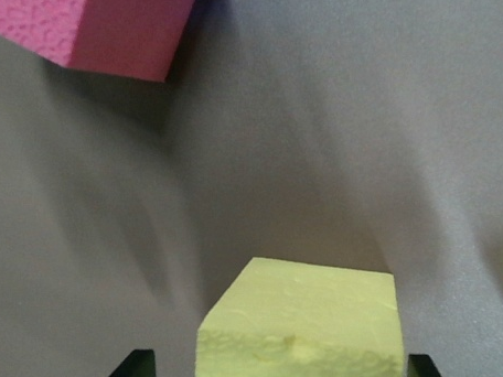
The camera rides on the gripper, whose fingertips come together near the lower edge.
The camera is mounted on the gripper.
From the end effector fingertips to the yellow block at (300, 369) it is 5.1 cm.
